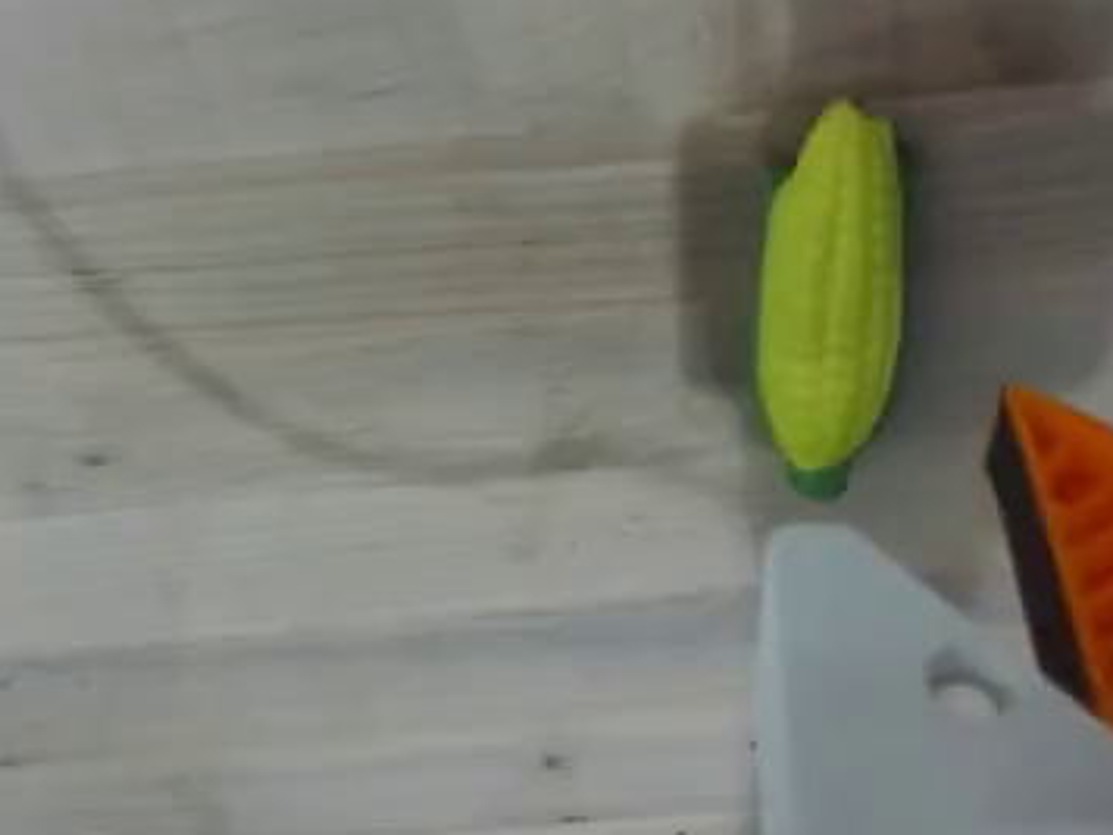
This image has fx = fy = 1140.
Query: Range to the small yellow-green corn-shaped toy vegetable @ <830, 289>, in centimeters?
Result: 25.2 cm.
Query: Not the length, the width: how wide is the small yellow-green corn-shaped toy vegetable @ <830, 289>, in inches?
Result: 1.3 in.
